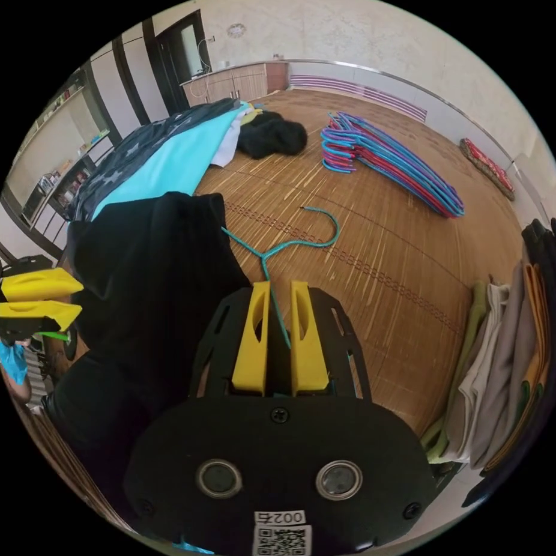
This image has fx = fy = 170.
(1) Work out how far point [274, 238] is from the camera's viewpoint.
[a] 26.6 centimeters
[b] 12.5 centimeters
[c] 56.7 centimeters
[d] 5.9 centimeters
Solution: a
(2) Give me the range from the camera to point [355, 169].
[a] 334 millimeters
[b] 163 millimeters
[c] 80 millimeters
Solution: a
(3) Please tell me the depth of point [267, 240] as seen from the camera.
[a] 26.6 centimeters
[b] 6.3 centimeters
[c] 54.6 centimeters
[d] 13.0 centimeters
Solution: a
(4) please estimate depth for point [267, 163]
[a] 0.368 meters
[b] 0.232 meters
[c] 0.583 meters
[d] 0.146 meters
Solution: a
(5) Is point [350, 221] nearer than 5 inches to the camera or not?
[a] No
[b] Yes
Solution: a
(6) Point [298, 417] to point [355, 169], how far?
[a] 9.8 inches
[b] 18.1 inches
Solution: b
